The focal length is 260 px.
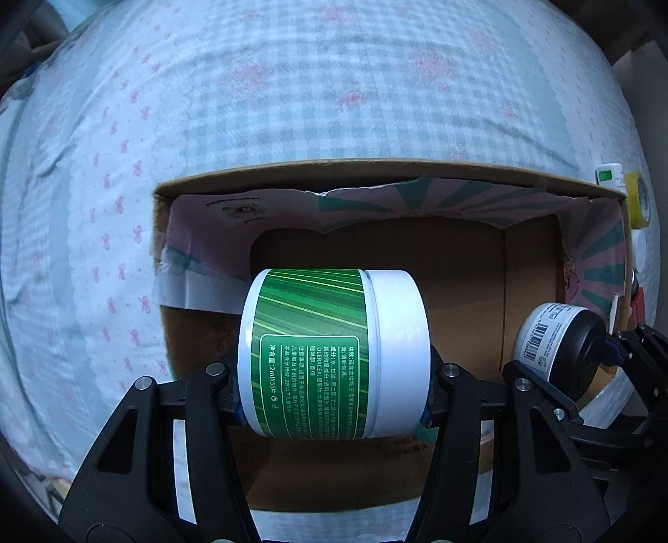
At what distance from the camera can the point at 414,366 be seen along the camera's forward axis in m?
0.072

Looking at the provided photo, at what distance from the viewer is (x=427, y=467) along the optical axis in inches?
3.98

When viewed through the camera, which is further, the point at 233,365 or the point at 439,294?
the point at 439,294

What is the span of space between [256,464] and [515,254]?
0.242 metres

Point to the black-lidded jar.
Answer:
[555, 347]

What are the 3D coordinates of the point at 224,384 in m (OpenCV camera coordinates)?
(-0.038, 0.044, 0.074)

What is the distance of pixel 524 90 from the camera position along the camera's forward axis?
0.576 feet

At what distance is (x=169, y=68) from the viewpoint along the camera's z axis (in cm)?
15.9

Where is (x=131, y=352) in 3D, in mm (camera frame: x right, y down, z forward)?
(-181, 86, 164)

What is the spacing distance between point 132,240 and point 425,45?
1.025 feet

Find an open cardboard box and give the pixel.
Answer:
(376, 171)

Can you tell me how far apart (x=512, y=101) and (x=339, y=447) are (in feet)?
1.075

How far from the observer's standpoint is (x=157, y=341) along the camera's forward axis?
0.166m

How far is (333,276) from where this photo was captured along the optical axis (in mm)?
94

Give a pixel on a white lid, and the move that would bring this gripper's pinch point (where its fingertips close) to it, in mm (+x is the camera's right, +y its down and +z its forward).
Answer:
(401, 355), offset (21, -4, -57)

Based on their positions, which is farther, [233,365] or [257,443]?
[257,443]

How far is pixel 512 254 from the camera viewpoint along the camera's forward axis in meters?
0.177

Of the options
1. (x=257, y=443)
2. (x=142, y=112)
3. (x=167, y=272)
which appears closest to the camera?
(x=167, y=272)

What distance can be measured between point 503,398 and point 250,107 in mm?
227

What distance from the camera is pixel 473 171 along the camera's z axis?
87 millimetres
